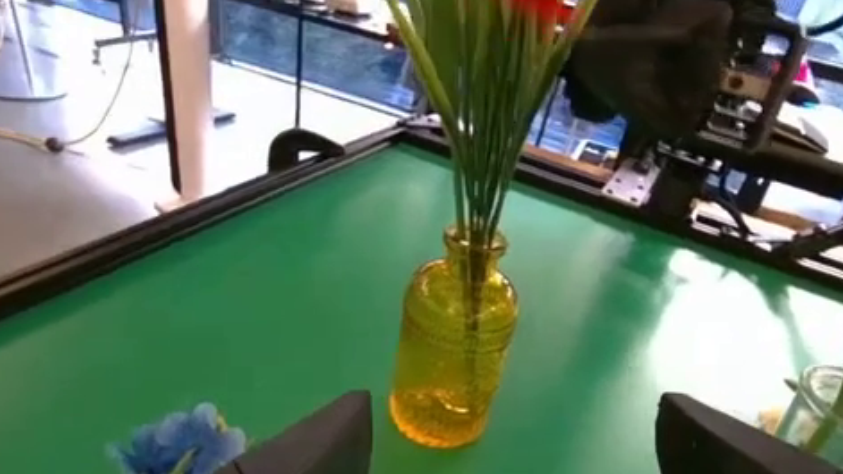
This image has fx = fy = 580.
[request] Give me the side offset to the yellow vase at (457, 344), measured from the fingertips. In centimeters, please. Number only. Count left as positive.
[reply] +1.4
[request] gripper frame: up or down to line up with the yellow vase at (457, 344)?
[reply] down
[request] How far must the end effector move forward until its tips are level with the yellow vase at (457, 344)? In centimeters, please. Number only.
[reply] 20.1
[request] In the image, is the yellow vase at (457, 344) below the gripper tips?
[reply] no
